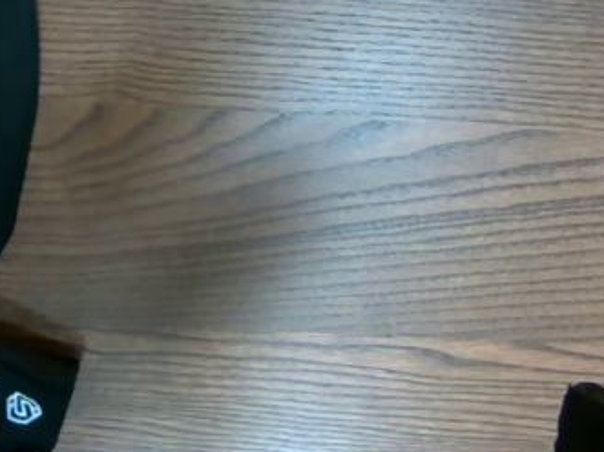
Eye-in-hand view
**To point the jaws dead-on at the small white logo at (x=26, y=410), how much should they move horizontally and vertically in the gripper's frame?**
It's 134 mm left and 167 mm down.

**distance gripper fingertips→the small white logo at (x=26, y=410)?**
It measures 266 mm.

